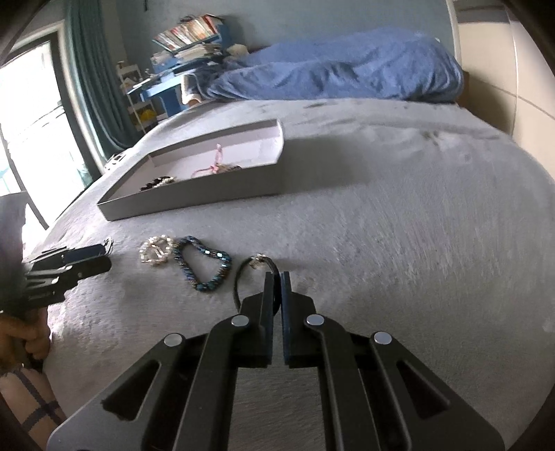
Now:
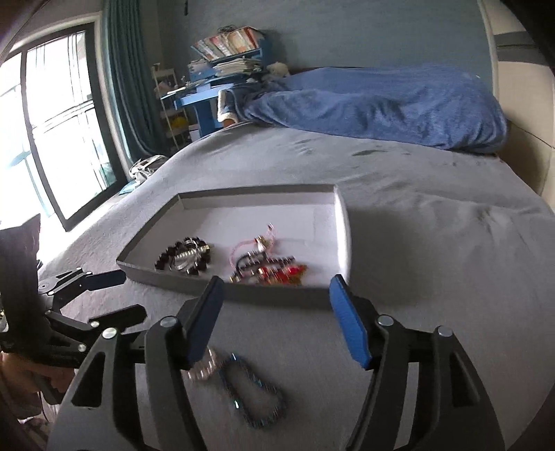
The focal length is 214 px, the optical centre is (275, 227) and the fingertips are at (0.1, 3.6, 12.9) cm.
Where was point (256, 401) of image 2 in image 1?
[204, 269]
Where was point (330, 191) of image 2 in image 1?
[274, 125]
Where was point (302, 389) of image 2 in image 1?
[245, 251]
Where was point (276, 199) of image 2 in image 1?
[230, 140]
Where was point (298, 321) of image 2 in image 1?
[243, 206]
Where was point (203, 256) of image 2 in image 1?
[168, 183]
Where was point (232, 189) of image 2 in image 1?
[192, 139]
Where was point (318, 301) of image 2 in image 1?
[258, 190]
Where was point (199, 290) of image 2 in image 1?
[164, 205]
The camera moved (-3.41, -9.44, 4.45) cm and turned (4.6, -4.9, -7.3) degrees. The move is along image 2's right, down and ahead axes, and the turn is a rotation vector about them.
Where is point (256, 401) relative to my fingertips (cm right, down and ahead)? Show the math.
Same point in image 1: (204, 269)
Lens distortion: too large to triangulate
Depth by eye ~ 12.6 cm
Right of the camera ~ -1.5 cm
Down from the camera ~ 13.6 cm
From the fingertips = (right, down, depth) - fingertips = (-1.5, 13.6, 12.6) - (0.1, 3.6, 12.9) = (-1.6, 10.0, -0.3) cm
Would the fingertips close on that exact spot? no
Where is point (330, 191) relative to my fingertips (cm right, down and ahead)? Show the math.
Same point in image 1: (274, 125)
Lens distortion: too large to triangulate
Depth by eye ~ 31.8 cm
Right of the camera ~ 8.5 cm
Down from the camera ~ -5.5 cm
From the fingertips = (right, down, depth) - fingertips = (8.5, -5.5, 31.8) - (0.1, 3.6, 12.9) = (8.4, -9.1, 18.9) cm
Would the fingertips close on that exact spot? no
